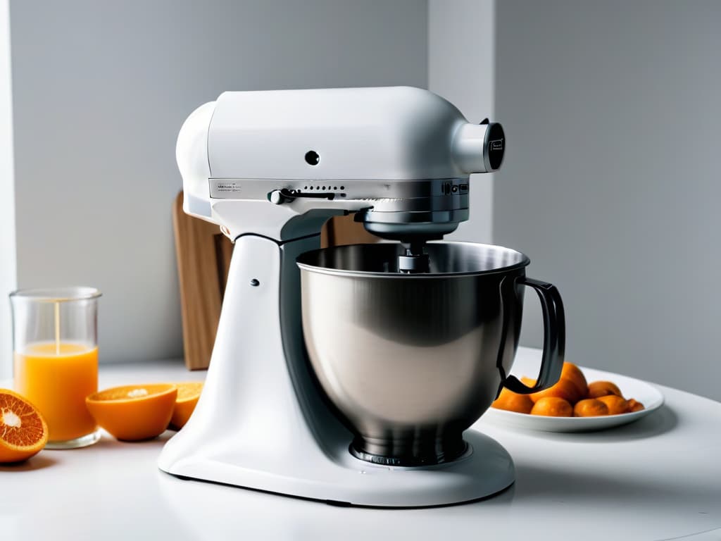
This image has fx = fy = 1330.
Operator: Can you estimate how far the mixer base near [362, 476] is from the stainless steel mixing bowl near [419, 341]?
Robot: About 0.127 metres, straight-line.
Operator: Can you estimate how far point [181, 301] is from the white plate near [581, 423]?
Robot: About 0.636 metres, straight-line.
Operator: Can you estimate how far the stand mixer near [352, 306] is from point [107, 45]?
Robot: About 0.716 metres, straight-line.
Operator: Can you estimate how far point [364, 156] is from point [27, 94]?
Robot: About 0.652 metres, straight-line.
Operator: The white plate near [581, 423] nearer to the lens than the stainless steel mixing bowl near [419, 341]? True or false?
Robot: False
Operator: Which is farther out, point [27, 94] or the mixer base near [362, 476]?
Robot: It would be point [27, 94].
